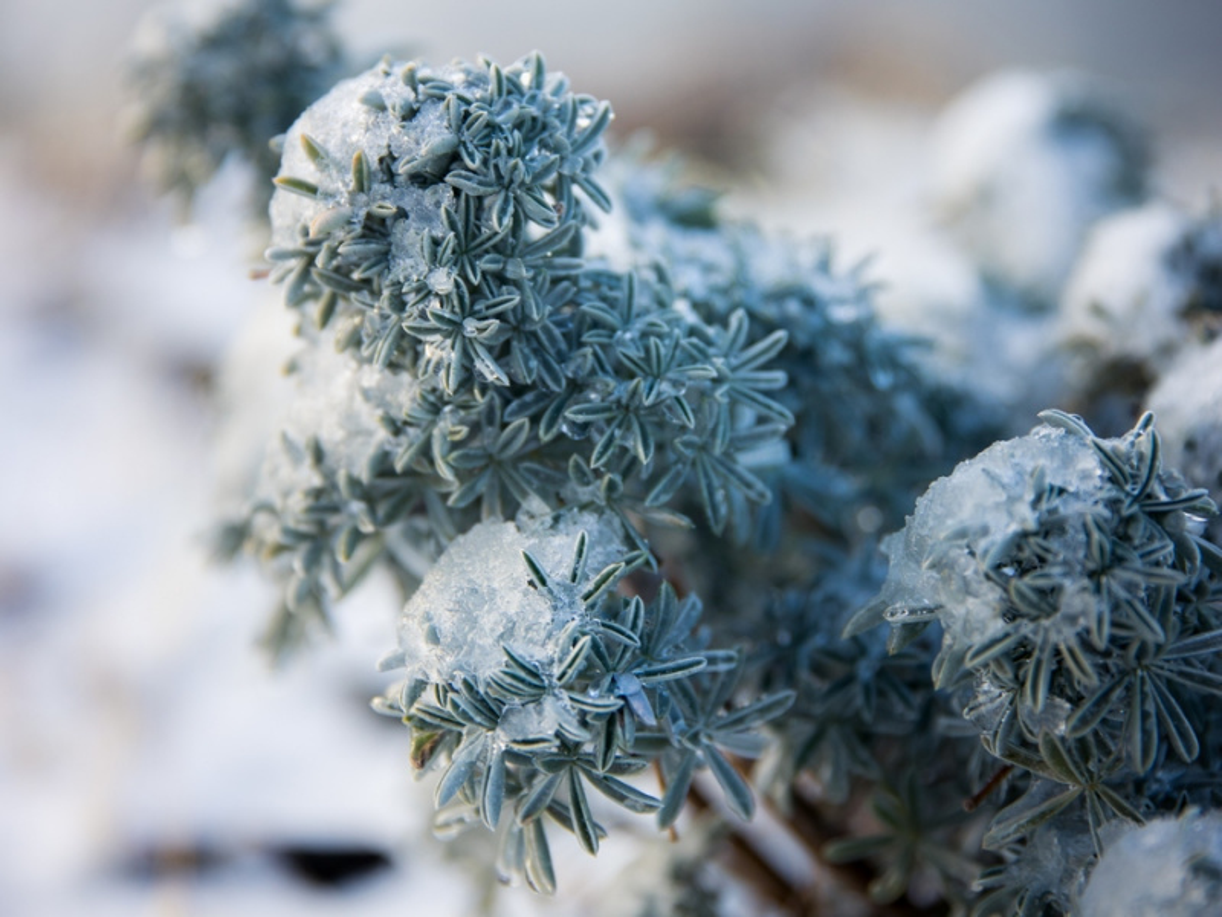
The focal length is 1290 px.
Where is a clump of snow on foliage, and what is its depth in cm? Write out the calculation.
Position in the image: (501, 599)
Endpoints: (410, 670), (611, 517)
Size in pixels = sqrt((611 - 410)^2 + (670 - 517)^2) = 253 px
Actual size: about 3.4 cm
Depth = focal length * actual size / size in pixels = 1290 * 3.4 / 253 = 17.3 cm
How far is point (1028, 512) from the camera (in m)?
0.16
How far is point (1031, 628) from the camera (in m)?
0.16
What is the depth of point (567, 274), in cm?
18.3
